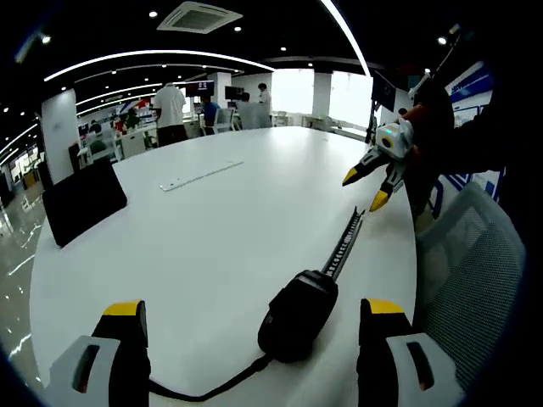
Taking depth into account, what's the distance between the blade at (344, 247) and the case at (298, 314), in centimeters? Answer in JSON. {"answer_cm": 21.1}
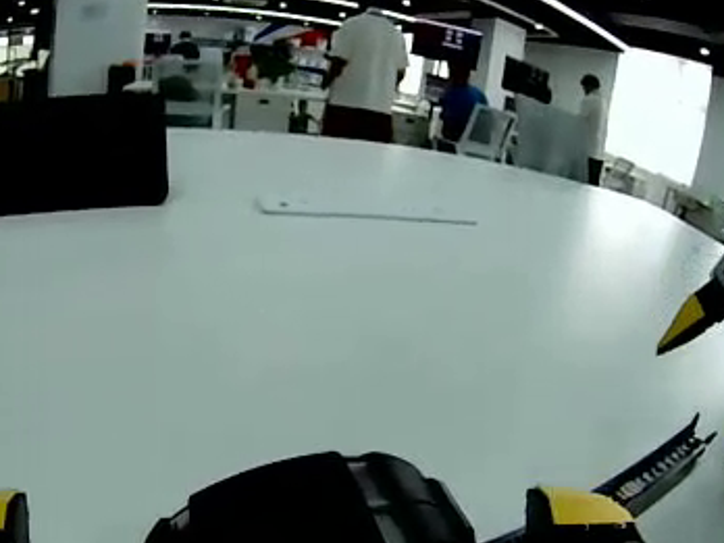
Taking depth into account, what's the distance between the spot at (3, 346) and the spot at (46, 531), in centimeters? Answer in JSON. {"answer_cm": 13.6}
